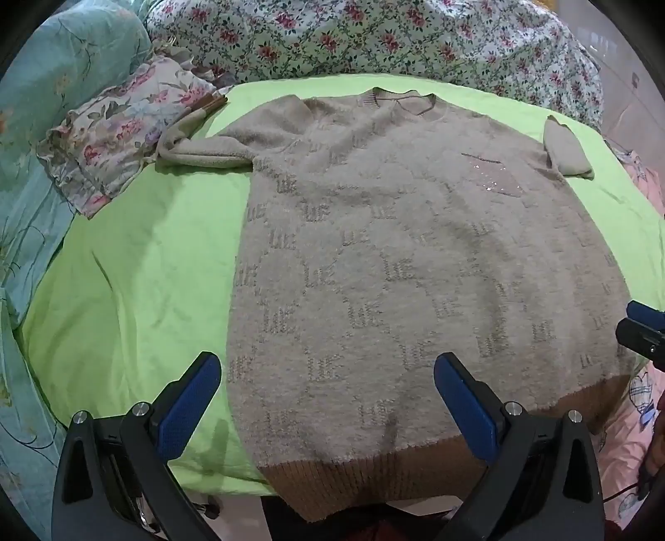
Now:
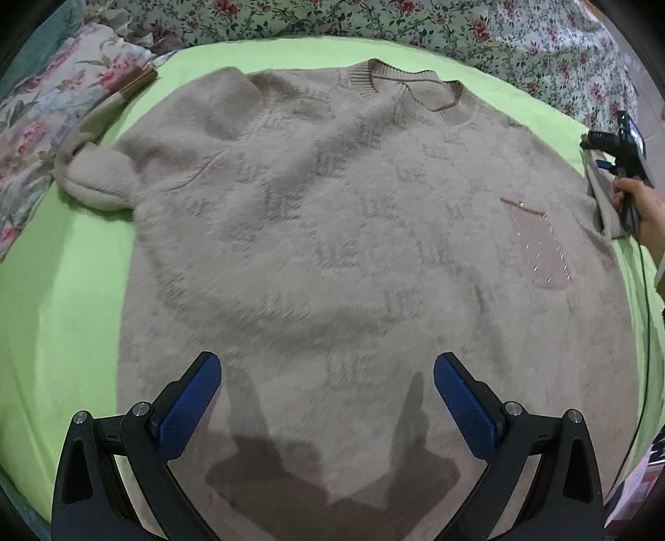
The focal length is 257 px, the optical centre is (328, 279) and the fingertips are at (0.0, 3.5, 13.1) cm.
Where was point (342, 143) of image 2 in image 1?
[365, 132]
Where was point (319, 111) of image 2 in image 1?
[348, 120]
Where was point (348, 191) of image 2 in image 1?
[371, 153]
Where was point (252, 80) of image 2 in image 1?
[305, 103]
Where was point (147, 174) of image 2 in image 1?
[253, 147]
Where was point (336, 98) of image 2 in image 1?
[356, 112]
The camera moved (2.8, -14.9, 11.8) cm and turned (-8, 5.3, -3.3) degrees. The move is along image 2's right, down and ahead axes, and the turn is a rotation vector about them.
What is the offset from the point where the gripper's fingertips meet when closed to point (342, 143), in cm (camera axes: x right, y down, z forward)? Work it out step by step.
Same point in image 1: (365, 132)
Lens distortion: too large to triangulate
Estimated depth ≈ 18.7 cm
Right of the camera ≈ 1.2 cm
Down from the camera ≈ -10.9 cm
Offset = (right, down, depth) − fingertips = (1.2, -10.9, 18.7) − (0.0, 3.5, 13.1) = (1.2, -14.4, 5.6) cm
Would closing now pinch that exact spot? no
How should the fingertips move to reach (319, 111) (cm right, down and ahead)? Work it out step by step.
Same point in image 1: (348, 120)
Lens distortion: too large to triangulate
Estimated depth ≈ 20.2 cm
Right of the camera ≈ -0.8 cm
Down from the camera ≈ -15.5 cm
Offset = (right, down, depth) − fingertips = (-0.8, -15.5, 20.2) − (0.0, 3.5, 13.1) = (-0.8, -19.0, 7.1) cm
Would closing now pinch that exact spot? no
